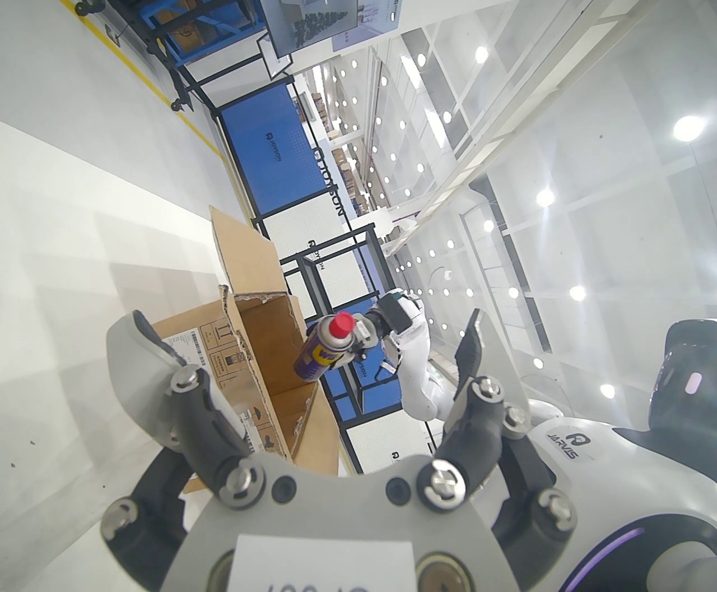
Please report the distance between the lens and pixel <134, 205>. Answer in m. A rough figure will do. 0.45 metres
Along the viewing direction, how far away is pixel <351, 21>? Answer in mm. 2345 millimetres
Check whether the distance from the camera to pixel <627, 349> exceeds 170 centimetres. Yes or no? yes
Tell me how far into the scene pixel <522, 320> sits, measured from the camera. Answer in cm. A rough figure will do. 506 centimetres
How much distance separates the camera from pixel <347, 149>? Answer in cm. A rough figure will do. 553 centimetres
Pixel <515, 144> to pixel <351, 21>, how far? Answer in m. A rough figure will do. 3.27 metres
